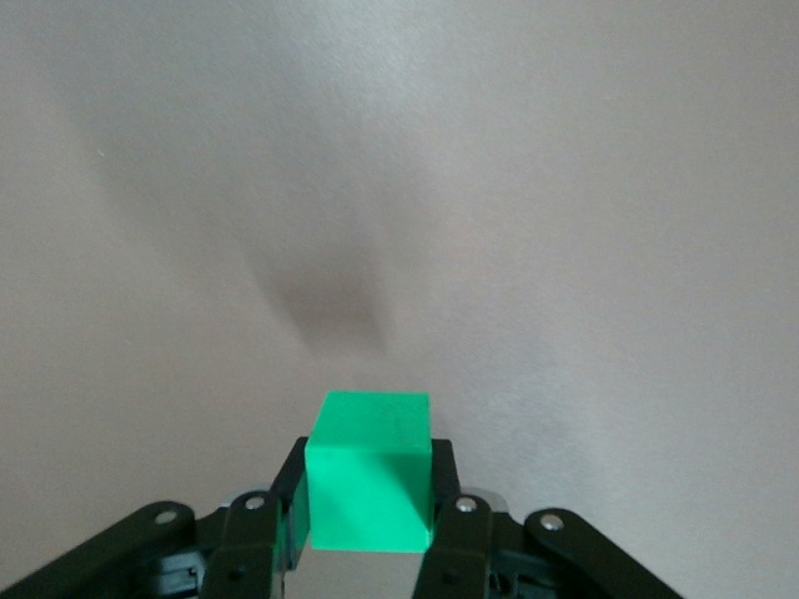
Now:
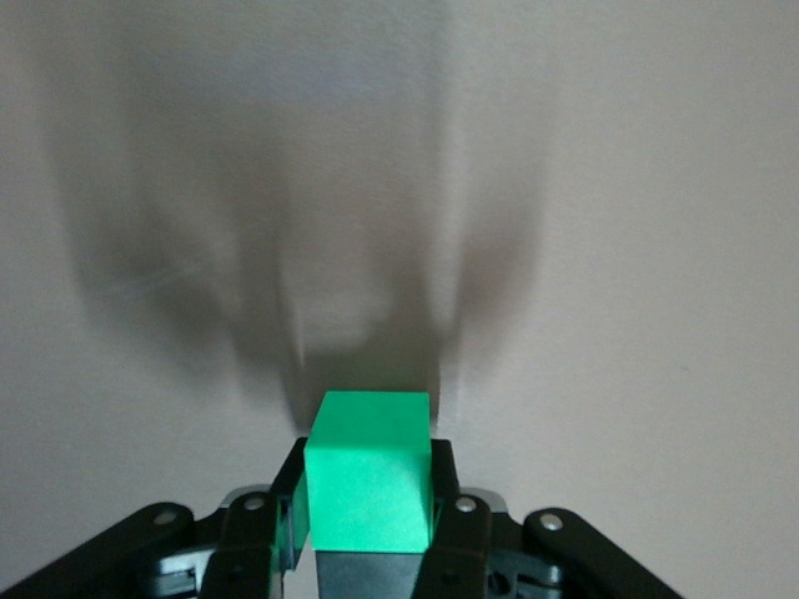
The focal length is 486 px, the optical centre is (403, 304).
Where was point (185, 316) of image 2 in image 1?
out of view
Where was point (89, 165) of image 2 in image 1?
out of view
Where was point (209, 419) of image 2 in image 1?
out of view
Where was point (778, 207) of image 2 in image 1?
out of view
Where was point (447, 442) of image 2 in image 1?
on the gripper
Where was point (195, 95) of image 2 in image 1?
out of view
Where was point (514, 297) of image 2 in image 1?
out of view
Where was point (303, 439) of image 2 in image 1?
on the gripper
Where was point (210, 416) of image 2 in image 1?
out of view
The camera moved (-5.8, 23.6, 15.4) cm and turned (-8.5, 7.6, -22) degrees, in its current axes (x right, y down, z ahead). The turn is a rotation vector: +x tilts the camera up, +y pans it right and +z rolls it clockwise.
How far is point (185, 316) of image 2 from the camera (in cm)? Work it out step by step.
In image 1: out of view, so can't triangulate
Depth by eye ≈ 15.9 cm
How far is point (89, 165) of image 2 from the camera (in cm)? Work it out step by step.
In image 1: out of view, so can't triangulate
Depth by eye ≈ 14.1 cm
